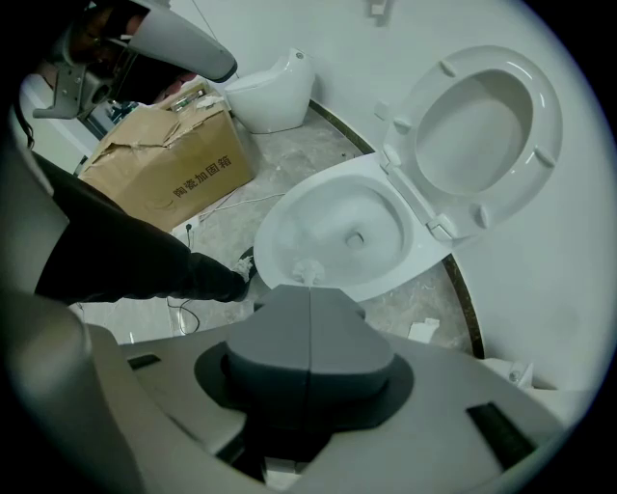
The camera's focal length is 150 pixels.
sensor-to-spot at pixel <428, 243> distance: 31.6 cm
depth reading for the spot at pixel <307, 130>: 101.5 cm
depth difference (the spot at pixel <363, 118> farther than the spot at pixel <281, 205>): 38.1 cm
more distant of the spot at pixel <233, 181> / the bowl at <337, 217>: the spot at pixel <233, 181>
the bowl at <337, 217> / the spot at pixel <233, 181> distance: 67.2 cm
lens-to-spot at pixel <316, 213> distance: 46.2 cm
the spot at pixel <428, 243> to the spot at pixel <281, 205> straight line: 39.5 cm
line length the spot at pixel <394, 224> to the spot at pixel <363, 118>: 82.4 cm
